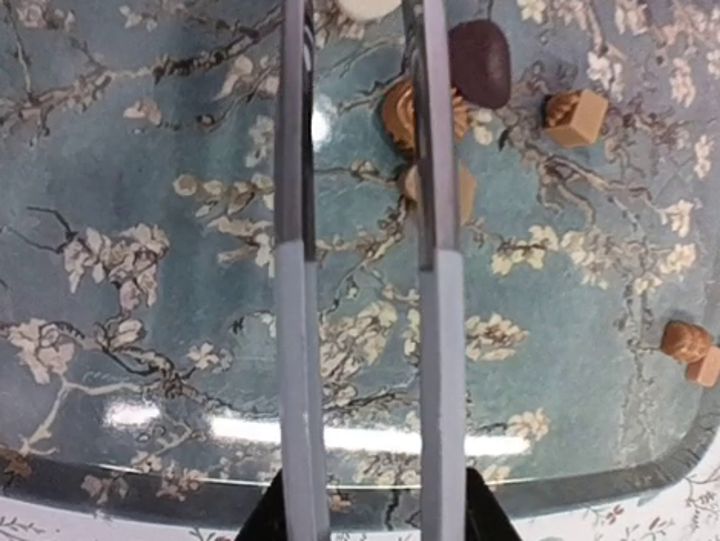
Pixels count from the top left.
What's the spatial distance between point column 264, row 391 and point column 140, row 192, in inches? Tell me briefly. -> The distance is about 3 in.
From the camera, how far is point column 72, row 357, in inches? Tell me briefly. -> Roughly 7 in from the viewpoint.
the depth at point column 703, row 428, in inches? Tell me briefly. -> The depth is 11 in.
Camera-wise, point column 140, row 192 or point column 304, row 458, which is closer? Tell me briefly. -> That's point column 304, row 458.
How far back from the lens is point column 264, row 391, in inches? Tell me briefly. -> 8 in or so.
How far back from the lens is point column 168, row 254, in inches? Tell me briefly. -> 7 in from the camera.
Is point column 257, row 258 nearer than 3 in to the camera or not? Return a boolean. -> false
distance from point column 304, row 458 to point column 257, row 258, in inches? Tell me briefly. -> I get 5 in.
